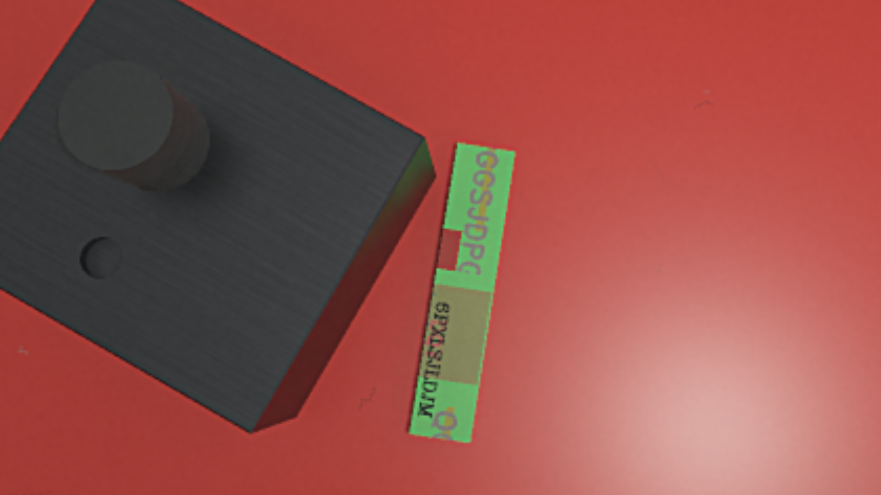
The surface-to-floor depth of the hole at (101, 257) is 0.3 centimetres.
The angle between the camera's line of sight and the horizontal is 84 degrees.
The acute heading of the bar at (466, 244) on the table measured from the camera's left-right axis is 81 degrees.
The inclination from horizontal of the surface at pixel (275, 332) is 0 degrees.
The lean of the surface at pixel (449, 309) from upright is 90 degrees.
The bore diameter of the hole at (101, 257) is 0.8 centimetres.
